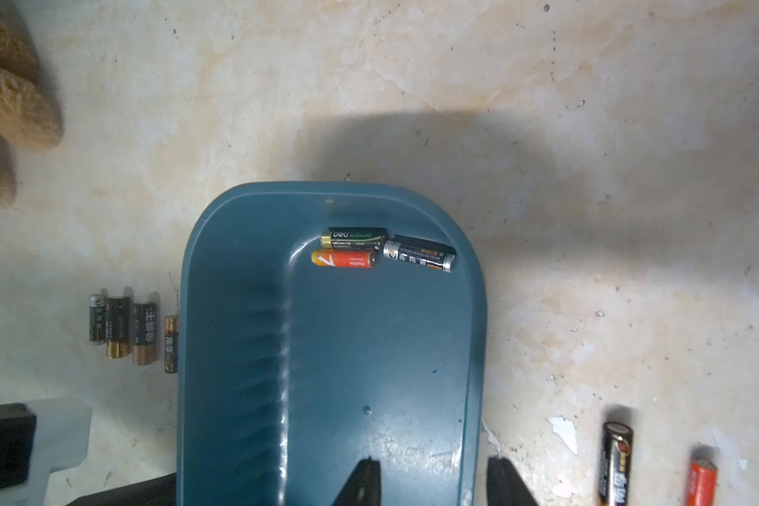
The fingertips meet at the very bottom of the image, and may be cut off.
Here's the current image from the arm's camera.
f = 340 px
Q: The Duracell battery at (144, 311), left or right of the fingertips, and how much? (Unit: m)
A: left: 0.232 m
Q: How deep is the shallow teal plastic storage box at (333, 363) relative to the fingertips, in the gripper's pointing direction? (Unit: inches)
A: 4.6 in
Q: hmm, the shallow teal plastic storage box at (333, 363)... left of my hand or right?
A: left
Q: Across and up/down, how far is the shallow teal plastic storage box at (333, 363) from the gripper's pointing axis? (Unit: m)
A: left: 0.061 m, then down: 0.053 m
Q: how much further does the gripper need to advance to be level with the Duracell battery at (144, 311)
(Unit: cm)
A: 17.5 cm
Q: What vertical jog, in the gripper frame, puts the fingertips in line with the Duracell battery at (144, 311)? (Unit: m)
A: down: 0.051 m
